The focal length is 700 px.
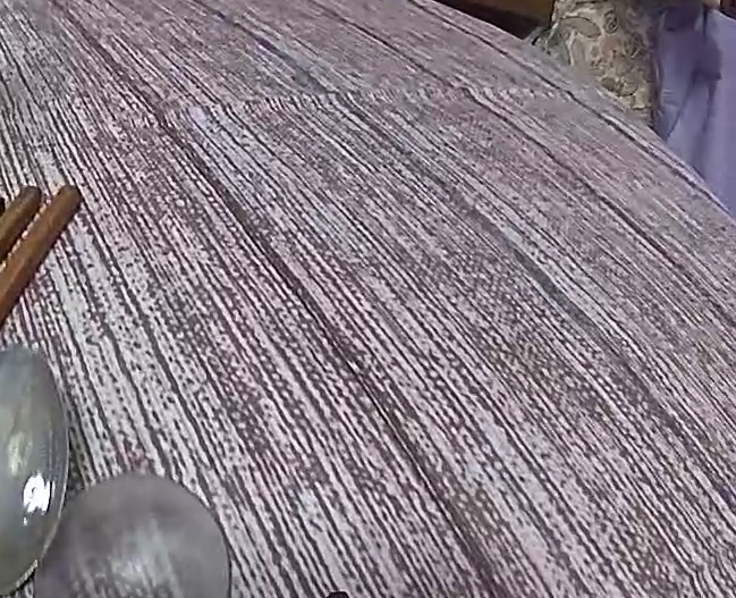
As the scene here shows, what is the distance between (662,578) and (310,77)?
10.41 inches

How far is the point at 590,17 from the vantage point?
27.59 inches

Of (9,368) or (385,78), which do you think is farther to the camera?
(385,78)

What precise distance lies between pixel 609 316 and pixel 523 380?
54 mm

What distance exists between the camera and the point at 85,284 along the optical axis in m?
0.18

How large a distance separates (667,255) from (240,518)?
0.690ft

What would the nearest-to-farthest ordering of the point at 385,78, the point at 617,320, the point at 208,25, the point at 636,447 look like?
the point at 636,447
the point at 617,320
the point at 385,78
the point at 208,25

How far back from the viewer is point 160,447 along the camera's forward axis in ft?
0.47

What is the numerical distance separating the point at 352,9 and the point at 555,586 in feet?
1.31

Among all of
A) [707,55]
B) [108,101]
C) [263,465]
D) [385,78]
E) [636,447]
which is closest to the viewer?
[263,465]

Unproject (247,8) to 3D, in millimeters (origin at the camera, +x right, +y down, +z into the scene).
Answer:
(-64, -185, 412)

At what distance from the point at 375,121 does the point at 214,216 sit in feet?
0.36

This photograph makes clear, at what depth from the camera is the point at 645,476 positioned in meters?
0.17

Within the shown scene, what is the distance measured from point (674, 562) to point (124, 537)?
0.421ft

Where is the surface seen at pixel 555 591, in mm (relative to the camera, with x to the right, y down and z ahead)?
(44, 60, 139)

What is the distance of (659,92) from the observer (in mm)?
669

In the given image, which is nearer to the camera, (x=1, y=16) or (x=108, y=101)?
(x=108, y=101)

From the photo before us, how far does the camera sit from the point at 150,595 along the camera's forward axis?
0.11 meters

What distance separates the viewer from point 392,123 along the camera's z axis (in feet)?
0.99

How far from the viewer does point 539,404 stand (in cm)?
18.2

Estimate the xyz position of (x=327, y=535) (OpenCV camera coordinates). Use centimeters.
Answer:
(-0.7, 4.8, 13.7)

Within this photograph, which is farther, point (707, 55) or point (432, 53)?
point (707, 55)

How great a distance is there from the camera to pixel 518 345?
19.9 cm
